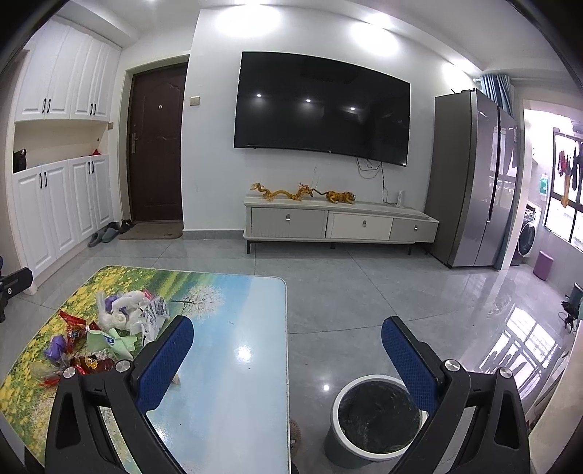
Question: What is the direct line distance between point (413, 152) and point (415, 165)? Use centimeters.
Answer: My estimate is 13.0 centimeters.

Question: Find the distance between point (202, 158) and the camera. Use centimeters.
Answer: It's roughly 166.6 centimeters from the lens.

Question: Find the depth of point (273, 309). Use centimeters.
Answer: Looks like 45.3 centimeters.

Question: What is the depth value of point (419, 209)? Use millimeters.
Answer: Point (419, 209) sits about 2090 millimeters away.

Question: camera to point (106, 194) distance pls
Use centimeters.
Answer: I'd estimate 186.7 centimeters.

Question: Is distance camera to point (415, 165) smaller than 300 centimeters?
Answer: yes

